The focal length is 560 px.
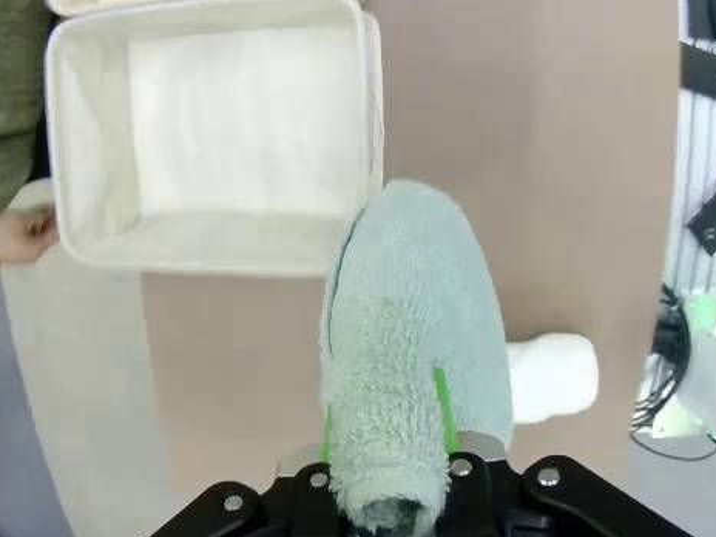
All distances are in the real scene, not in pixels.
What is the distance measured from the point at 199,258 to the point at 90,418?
1.66 meters

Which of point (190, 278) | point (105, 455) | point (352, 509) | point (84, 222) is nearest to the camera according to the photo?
point (352, 509)

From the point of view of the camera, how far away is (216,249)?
0.50 metres

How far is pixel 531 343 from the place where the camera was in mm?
557

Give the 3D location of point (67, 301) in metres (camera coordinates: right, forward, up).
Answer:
(-0.951, 1.664, -0.115)

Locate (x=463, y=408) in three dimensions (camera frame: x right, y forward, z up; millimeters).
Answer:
(31, 159, -41)

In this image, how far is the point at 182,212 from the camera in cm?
58.7

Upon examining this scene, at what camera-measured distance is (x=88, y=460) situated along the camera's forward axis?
6.197ft

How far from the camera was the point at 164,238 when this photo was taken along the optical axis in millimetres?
522

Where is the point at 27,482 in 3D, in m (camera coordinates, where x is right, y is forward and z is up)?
(-1.418, 2.007, -0.943)

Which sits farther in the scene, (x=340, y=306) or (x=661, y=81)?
(x=661, y=81)

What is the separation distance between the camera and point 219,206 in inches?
22.98

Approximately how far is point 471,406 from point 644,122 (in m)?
0.48

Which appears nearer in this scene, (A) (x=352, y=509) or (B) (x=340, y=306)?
(A) (x=352, y=509)

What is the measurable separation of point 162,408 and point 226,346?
0.452 feet

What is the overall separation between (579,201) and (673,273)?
275 millimetres

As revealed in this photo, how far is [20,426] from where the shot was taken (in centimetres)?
189.7

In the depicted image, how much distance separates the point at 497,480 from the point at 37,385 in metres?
2.11

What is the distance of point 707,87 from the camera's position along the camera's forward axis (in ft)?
1.99

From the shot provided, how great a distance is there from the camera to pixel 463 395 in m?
0.16

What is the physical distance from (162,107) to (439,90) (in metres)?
0.29

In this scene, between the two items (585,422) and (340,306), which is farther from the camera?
(585,422)

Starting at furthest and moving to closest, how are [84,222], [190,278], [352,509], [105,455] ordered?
[105,455]
[190,278]
[84,222]
[352,509]
